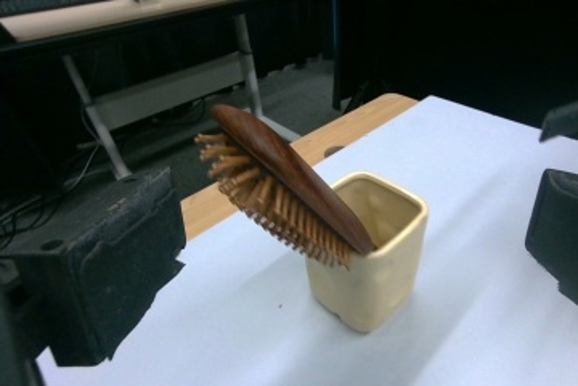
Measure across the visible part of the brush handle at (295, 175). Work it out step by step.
Physical span ≈ 1.4 cm
Opposite edges: (286, 186), (306, 164)
Span in the image = √((306 − 286)² + (186 − 164)²) = 30 px
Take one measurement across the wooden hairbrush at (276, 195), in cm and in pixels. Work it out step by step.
Physical span ≈ 3.8 cm
Opposite edges: (252, 220), (308, 164)
Span in the image = √((308 − 252)² + (220 − 164)²) = 79 px
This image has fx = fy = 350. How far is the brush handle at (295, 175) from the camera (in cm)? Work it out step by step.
Depth = focal length × physical span / span in the image = 350 × 1.4 / 30 = 16.3 cm
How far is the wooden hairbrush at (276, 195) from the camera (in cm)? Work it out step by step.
Depth = focal length × physical span / span in the image = 350 × 3.8 / 79 = 16.8 cm
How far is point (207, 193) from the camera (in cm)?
50.1
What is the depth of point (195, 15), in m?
0.987
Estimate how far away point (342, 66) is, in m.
1.584
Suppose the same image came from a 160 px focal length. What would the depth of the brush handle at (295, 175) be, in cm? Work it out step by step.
Depth = focal length × physical span / span in the image = 160 × 1.4 / 30 = 7.5 cm
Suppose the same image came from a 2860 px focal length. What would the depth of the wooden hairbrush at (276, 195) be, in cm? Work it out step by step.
Depth = focal length × physical span / span in the image = 2860 × 3.8 / 79 = 137.6 cm
